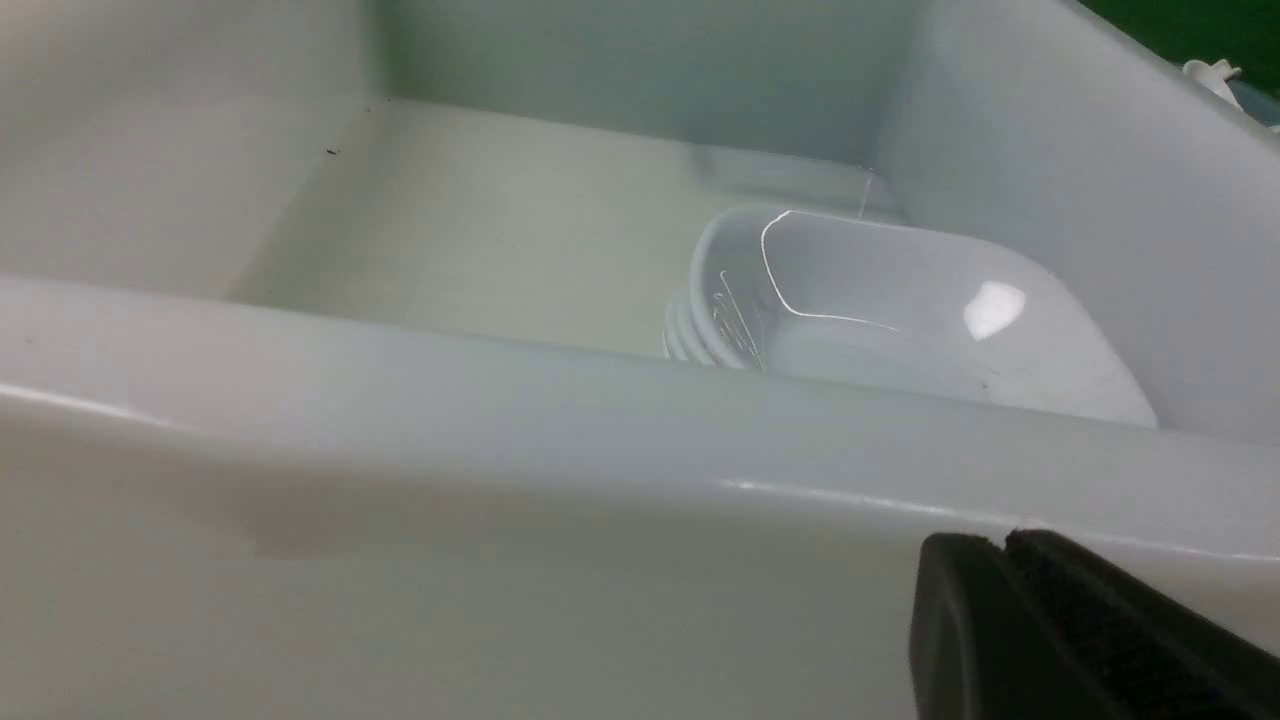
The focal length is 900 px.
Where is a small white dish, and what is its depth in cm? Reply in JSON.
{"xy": [833, 298], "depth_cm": 29.2}
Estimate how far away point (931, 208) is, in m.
0.511
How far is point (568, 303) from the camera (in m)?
0.419
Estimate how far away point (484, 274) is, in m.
0.428
